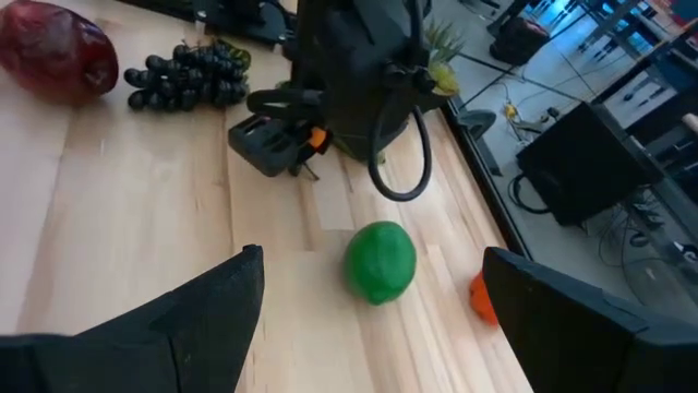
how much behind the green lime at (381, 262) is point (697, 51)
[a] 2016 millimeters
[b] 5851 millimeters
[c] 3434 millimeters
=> a
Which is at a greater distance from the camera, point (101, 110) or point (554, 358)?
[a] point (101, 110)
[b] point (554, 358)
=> a
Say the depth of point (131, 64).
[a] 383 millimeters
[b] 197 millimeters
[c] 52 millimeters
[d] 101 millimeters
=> a
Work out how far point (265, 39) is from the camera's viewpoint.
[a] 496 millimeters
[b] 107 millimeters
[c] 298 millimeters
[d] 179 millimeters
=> a
